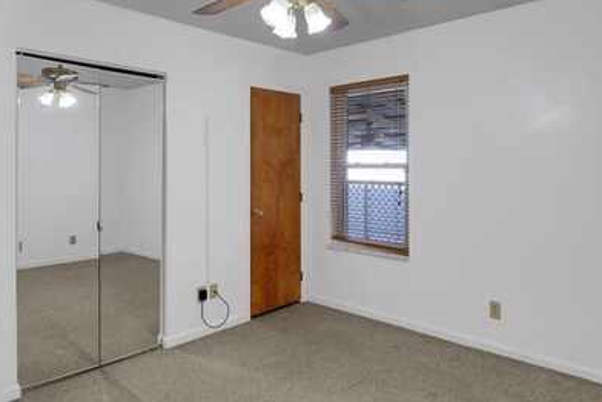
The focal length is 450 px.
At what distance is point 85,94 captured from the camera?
3158mm

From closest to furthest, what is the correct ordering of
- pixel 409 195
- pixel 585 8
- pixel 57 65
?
1. pixel 585 8
2. pixel 57 65
3. pixel 409 195

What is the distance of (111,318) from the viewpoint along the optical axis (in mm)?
3392

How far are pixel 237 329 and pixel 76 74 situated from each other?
2245 mm

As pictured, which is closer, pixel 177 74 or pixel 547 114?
pixel 547 114

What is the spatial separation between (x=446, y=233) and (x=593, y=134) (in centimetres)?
125

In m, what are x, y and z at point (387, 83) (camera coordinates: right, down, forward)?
(0.75, -1.00, 3.70)

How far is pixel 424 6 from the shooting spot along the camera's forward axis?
2.92 meters

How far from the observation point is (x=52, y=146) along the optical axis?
3.04 meters

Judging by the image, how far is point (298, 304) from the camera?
4406mm

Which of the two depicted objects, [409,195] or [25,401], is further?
[409,195]

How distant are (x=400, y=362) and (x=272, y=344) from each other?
96cm

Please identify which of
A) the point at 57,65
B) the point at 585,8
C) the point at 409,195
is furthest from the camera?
the point at 409,195

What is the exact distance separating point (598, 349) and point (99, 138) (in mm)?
3518

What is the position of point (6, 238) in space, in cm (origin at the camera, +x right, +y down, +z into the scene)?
(-160, 19, 271)

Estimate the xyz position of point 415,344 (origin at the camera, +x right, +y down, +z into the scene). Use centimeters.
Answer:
(87, 106, 338)

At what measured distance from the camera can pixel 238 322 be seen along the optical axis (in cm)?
394

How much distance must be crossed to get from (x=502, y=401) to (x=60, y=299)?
111 inches

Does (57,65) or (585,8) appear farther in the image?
(57,65)

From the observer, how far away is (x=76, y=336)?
130 inches

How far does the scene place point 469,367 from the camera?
2.97 meters

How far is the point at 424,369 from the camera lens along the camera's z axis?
2980mm

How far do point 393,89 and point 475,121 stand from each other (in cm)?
81
